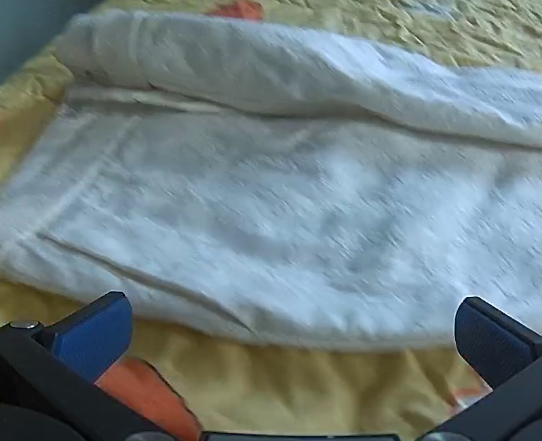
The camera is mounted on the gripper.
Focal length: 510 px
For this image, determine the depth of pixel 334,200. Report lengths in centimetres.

27.9

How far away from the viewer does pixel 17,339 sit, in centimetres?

9.1

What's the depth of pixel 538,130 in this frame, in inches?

12.9

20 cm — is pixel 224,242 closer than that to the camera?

No.

